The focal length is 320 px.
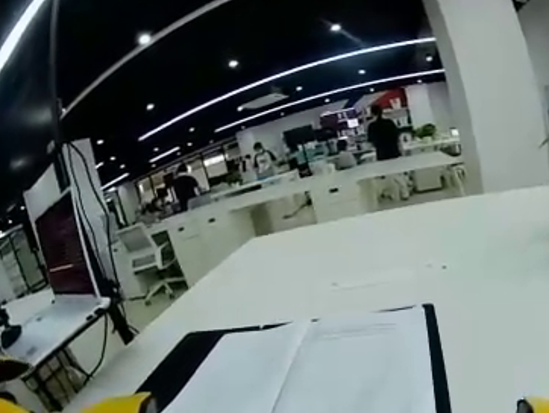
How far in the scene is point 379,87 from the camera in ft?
18.59

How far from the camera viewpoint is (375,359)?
0.35 m

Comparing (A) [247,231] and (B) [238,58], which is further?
(B) [238,58]

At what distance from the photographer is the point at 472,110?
2.25 meters

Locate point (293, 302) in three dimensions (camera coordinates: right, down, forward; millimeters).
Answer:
(36, 190, 614)

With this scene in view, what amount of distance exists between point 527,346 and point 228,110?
6.05 metres

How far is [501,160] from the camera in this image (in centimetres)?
223.8

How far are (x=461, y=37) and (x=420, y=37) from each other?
2.51 meters

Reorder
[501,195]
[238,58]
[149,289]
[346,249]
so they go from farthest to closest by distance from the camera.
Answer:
1. [238,58]
2. [149,289]
3. [501,195]
4. [346,249]

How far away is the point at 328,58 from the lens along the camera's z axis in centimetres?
485.0

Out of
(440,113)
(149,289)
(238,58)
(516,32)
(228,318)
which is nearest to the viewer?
(228,318)

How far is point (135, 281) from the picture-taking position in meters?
3.36

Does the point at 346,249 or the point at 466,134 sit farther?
the point at 466,134

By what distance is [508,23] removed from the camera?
6.313ft

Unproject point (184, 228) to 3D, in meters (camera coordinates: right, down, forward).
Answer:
(-0.863, 0.184, 2.976)

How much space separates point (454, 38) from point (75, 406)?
313.5cm

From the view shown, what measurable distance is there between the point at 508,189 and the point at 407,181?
232.1 cm

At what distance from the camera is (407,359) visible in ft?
1.07

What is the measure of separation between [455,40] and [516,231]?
2.37m

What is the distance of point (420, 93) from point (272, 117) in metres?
2.86

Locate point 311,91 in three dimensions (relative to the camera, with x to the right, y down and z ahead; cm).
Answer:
(63.1, -220.8, 584.8)

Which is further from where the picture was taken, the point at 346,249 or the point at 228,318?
the point at 346,249

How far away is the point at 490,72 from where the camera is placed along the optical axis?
2.11 m
